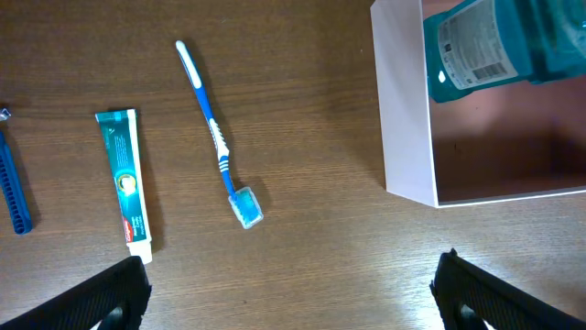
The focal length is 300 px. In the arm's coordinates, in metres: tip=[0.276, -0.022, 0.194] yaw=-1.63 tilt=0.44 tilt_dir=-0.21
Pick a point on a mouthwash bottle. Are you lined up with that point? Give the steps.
Mouthwash bottle: at (501, 41)
Where the gripper would land: (277, 195)
Error right in the image ≈ 0.137 m
Error up in the image ≈ 0.111 m
Image right, in the arm's axes = (cos(yaw), sin(yaw)) = (cos(-1.63), sin(-1.63)) = (-0.059, -0.998)
Image up, in the arm's axes = (-sin(yaw), cos(yaw)) = (0.998, -0.059)
Move = error right · image right + error up · image up = 0.137 · (-0.059, -0.998) + 0.111 · (0.998, -0.059) = (0.103, -0.143) m
New position = tip + move = (0.276, -0.022) + (0.103, -0.143) = (0.379, -0.165) m
Length of the move = √(0.103² + (-0.143)²) = 0.176 m
Lined up (within 0.02 m)? 0.176 ≥ 0.02, so no
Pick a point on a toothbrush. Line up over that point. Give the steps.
Toothbrush: at (241, 198)
Where the gripper would land: (277, 195)
Error right in the image ≈ -0.036 m
Error up in the image ≈ -0.001 m
Image right, in the arm's axes = (cos(yaw), sin(yaw)) = (cos(-1.63), sin(-1.63)) = (-0.059, -0.998)
Image up, in the arm's axes = (-sin(yaw), cos(yaw)) = (0.998, -0.059)
Move = error right · image right + error up · image up = -0.036 · (-0.059, -0.998) + (-0.001) · (0.998, -0.059) = (0.001, 0.036) m
New position = tip + move = (0.276, -0.022) + (0.001, 0.036) = (0.277, 0.014) m
Length of the move = √(0.001² + 0.036²) = 0.036 m
Already lined up (within 0.02 m)? 0.036 ≥ 0.02, so no
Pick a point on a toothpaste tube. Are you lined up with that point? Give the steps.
Toothpaste tube: at (116, 122)
Where the gripper would land: (277, 195)
Error right in the image ≈ -0.150 m
Error up in the image ≈ 0.070 m
Image right, in the arm's axes = (cos(yaw), sin(yaw)) = (cos(-1.63), sin(-1.63)) = (-0.059, -0.998)
Image up, in the arm's axes = (-sin(yaw), cos(yaw)) = (0.998, -0.059)
Move = error right · image right + error up · image up = -0.150 · (-0.059, -0.998) + 0.070 · (0.998, -0.059) = (0.079, 0.146) m
New position = tip + move = (0.276, -0.022) + (0.079, 0.146) = (0.355, 0.124) m
Length of the move = √(0.079² + 0.146²) = 0.166 m
Lined up (within 0.02 m)? 0.166 ≥ 0.02, so no
